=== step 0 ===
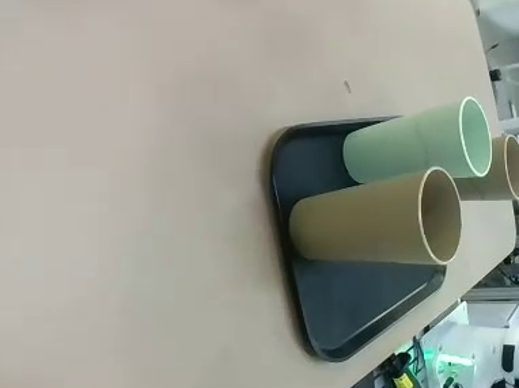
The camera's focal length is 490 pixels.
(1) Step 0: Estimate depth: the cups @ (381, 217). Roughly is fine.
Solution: 418 mm.
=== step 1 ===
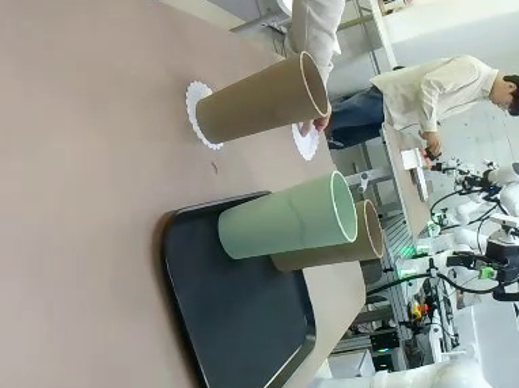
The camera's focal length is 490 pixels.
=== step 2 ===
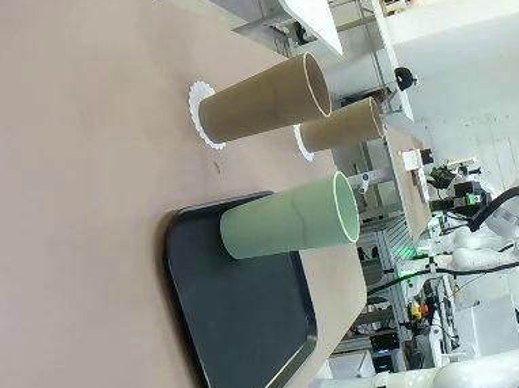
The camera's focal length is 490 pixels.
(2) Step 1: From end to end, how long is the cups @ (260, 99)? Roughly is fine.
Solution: 169 mm.
